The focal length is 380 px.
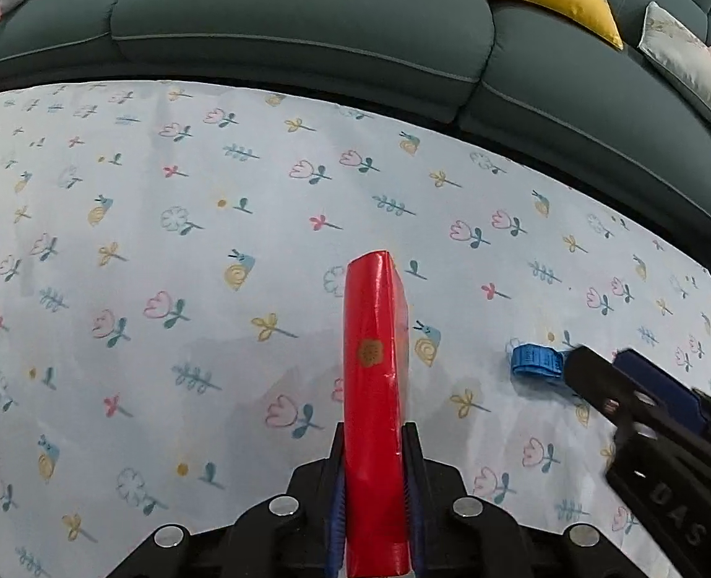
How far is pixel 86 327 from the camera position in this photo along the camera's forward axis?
152 millimetres

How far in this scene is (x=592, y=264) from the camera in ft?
0.717

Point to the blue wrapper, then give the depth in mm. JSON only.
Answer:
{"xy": [536, 359], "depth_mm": 163}

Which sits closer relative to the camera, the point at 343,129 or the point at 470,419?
the point at 470,419

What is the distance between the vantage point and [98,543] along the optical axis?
0.110m

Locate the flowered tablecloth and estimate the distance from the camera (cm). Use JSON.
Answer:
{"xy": [127, 302], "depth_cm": 16.1}

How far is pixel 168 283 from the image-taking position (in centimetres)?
17.0

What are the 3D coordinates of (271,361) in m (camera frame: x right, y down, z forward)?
(-0.037, 0.031, 0.162)

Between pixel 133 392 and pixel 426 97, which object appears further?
pixel 426 97

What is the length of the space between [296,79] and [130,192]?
0.503m

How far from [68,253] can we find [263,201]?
4.56 inches

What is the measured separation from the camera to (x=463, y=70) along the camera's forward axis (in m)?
0.524

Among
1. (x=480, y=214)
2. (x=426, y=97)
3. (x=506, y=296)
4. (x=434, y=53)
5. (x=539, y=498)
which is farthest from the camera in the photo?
(x=426, y=97)

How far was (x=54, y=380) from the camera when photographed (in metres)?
0.138

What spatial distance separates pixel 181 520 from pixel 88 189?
0.630 feet

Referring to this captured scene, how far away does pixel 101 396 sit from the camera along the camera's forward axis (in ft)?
0.460

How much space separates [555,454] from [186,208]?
23.1 cm

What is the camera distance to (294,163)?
0.701 ft

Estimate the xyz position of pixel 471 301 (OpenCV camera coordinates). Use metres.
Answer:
(0.060, 0.005, 0.191)

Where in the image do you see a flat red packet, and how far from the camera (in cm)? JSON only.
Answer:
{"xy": [375, 377], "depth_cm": 9.6}
